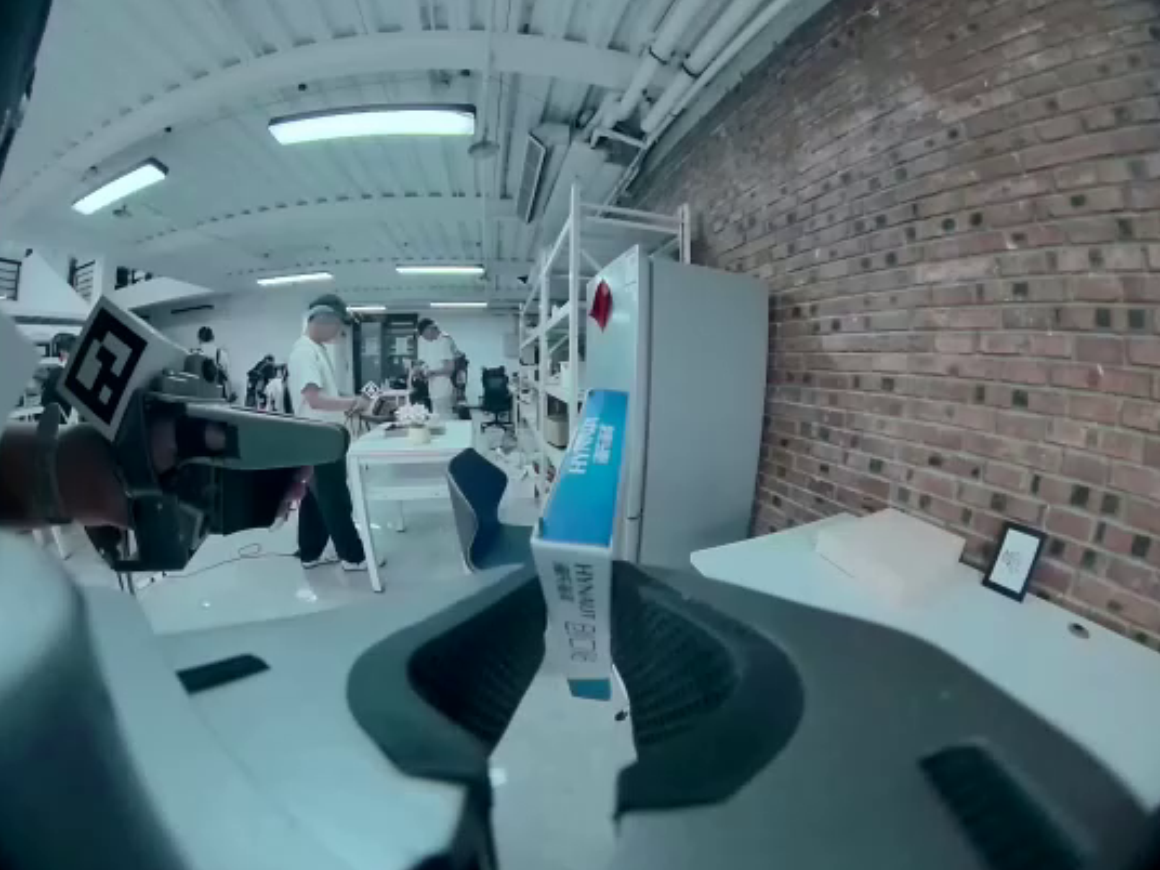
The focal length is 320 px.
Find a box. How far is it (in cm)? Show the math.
Location: (574, 535)
Edge pixels: (533, 542), (615, 546)
Span in pixels = √((615 - 533)² + (546 - 542)²) = 82 px
Physical span ≈ 2.3 cm
Depth = focal length × physical span / span in pixels = 320 × 2.3 / 82 = 9.0 cm
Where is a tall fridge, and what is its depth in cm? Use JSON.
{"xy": [676, 334], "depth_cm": 95.7}
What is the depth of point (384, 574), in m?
1.556
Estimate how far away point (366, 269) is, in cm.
380.7
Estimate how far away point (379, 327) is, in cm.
397.7
